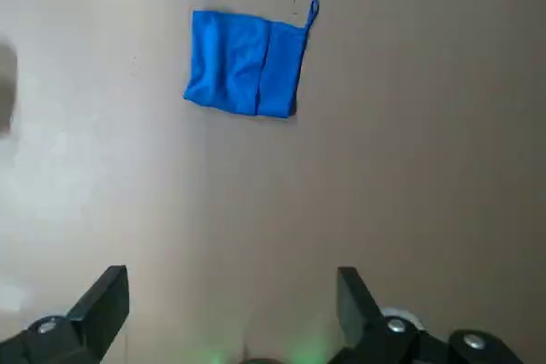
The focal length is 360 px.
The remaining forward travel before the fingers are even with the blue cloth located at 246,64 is 41.2 cm.
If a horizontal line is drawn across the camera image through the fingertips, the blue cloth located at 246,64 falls above it.
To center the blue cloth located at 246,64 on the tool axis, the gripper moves 0.6 cm to the left and 13.4 cm up.
